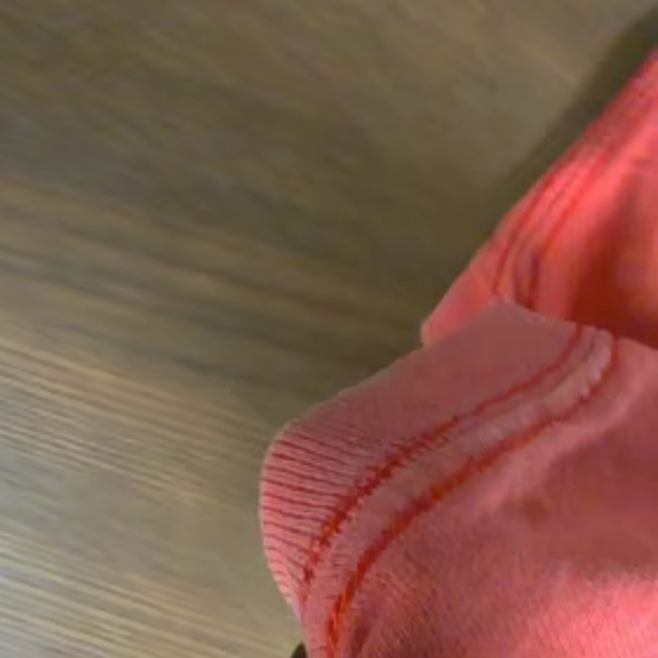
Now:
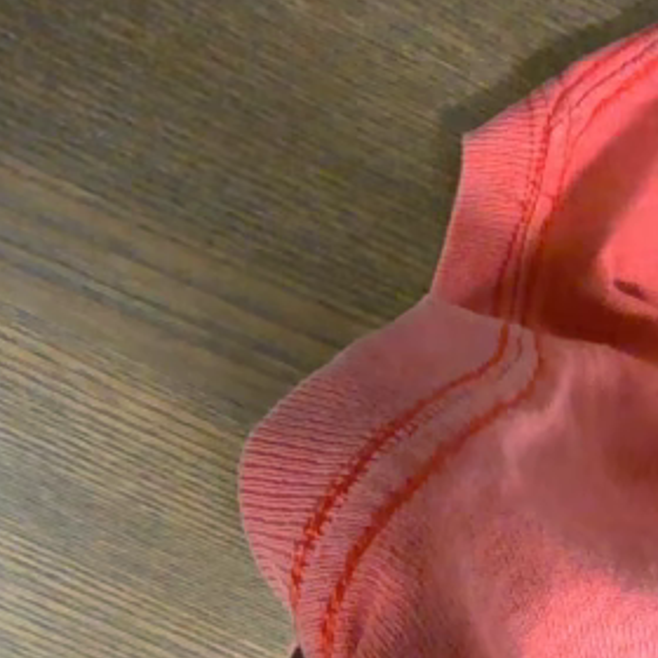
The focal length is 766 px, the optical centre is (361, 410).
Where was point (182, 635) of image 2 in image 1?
[67, 576]
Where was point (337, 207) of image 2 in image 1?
[165, 123]
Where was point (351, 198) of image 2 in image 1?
[178, 112]
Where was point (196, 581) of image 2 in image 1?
[74, 520]
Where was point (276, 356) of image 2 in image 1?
[123, 282]
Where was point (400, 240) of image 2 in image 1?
[234, 149]
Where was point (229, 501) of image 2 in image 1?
[96, 436]
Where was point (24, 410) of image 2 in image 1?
out of view
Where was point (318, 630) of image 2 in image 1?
on the gripper
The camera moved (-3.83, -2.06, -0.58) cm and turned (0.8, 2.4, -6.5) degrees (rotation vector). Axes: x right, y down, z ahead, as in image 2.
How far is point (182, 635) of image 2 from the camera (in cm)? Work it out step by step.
Match in image 1: (67, 576)
Lens distortion: small
Without the rotation = (67, 576) rotated by (-0.8, -2.4, 6.5) degrees = (11, 553)
Disparity in x = 11 - 182 = -171 px
Pixels from centre = 11 - 361 = -350 px
Depth = (focal length · move right - pixels from centre · move ahead) / disparity = (766 · (-3.83) - (-350) · (-0.58)) / (-171) = (-2933.78 - 203) / (-171) = -3136.78 / (-171) = 18.3 cm
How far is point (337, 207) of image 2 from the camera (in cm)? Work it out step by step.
Match in image 1: (165, 123)
Lens distortion: small
Without the rotation = (165, 123) rotated by (-0.8, -2.4, 6.5) degrees = (165, 110)
Disparity in x = 165 - 337 = -172 px
Pixels from centre = 165 - 361 = -196 px
Depth = (focal length · move right - pixels from centre · move ahead) / disparity = (766 · (-3.83) - (-196) · (-0.58)) / (-172) = (-2933.78 - 113.68) / (-172) = -3047.46 / (-172) = 17.7 cm
